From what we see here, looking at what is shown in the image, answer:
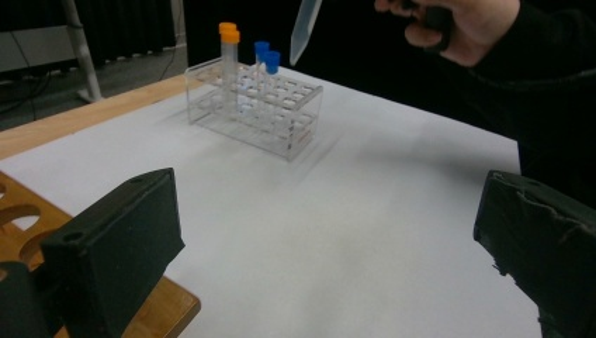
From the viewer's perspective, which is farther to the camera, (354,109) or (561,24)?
(354,109)

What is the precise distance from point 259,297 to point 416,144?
12.79 inches

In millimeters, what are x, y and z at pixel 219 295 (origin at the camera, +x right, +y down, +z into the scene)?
(-58, 92, 224)

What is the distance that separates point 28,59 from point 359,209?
173.9 centimetres

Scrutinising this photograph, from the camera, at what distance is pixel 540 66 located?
28.3cm

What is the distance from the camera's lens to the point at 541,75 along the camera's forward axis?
0.29 meters

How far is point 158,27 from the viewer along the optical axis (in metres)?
2.33

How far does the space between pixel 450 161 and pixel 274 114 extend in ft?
0.82

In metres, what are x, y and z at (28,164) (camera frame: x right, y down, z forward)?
(-0.277, -0.006, 0.311)

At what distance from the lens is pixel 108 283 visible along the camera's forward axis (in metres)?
0.06

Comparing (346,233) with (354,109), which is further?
(354,109)

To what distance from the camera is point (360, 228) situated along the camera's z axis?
29.5cm

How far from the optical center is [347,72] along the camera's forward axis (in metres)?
1.04

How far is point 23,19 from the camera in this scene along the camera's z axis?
5.313 ft

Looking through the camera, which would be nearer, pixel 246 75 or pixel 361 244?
pixel 361 244

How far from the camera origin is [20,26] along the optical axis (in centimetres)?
162.4

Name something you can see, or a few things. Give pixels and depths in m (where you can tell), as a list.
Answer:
- wooden rack (166, 306): 0.127 m
- clear rack (253, 106)

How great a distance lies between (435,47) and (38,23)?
2208mm
